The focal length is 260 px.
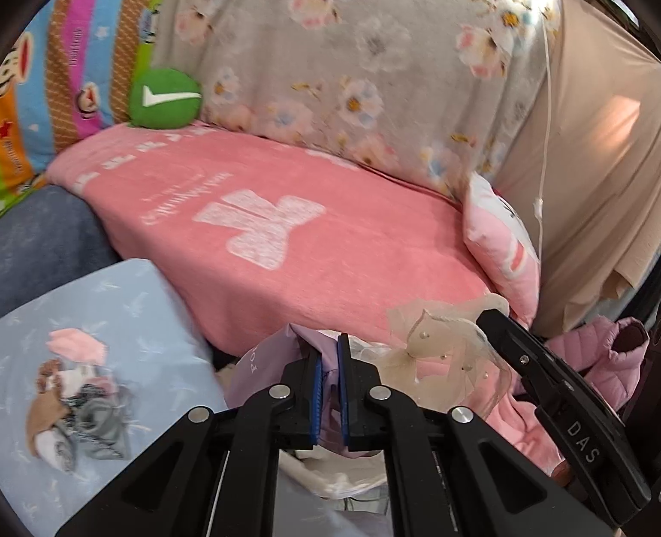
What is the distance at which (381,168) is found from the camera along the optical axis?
906 millimetres

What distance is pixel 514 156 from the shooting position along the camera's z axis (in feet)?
2.172

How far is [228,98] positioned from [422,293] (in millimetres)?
1028

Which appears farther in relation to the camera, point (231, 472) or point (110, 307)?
point (110, 307)

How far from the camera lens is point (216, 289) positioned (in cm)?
44.0

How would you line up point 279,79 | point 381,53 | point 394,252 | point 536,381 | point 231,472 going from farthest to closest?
point 279,79 → point 381,53 → point 394,252 → point 536,381 → point 231,472

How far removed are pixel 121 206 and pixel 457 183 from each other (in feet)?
3.370

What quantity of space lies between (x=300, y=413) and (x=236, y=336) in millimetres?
462

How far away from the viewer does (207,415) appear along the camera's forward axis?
0.211ft

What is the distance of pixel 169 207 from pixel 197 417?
54.9 centimetres

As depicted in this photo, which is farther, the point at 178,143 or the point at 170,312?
the point at 178,143

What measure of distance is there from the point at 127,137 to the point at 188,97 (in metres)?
0.329

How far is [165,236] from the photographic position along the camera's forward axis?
1.418ft

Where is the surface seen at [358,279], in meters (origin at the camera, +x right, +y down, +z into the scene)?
(0.051, 0.020, 0.484)

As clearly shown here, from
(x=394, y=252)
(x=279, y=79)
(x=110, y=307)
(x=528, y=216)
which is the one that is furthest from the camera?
(x=279, y=79)

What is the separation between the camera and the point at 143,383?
0.879ft

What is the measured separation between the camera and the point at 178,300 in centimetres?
43.6

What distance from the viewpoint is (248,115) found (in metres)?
0.922

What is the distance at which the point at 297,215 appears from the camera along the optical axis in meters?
0.584

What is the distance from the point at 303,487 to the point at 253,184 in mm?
649

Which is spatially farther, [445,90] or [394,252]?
[445,90]

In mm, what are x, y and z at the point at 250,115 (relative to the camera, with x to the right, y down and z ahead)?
(-331, -632, 923)

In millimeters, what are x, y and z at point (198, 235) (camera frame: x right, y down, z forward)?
(-244, -62, 445)
